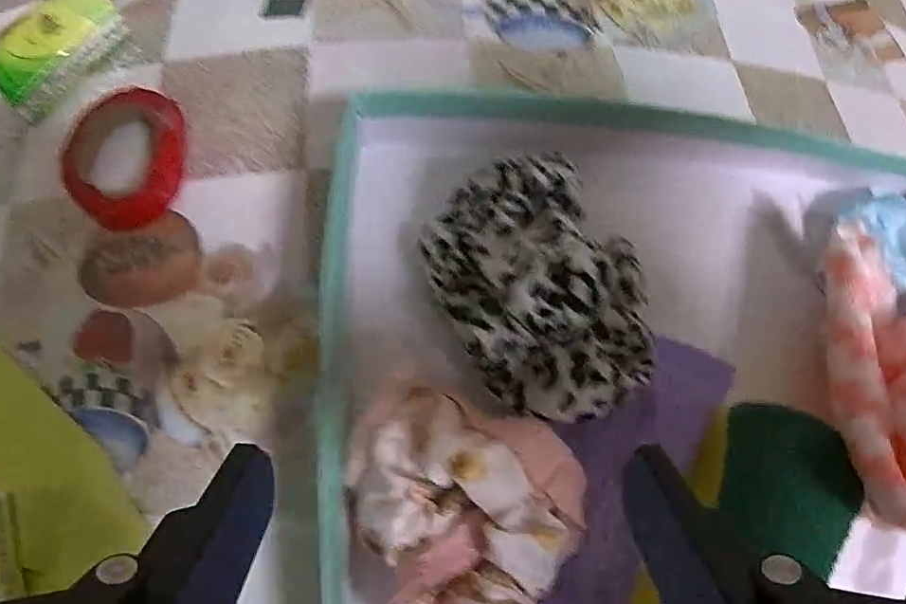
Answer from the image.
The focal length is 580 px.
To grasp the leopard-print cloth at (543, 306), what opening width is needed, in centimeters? ~5.3 cm
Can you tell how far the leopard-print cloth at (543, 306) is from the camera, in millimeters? ~146 mm
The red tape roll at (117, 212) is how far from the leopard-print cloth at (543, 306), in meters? ~0.151 m
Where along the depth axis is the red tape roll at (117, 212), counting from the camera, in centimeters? ~18.4 cm
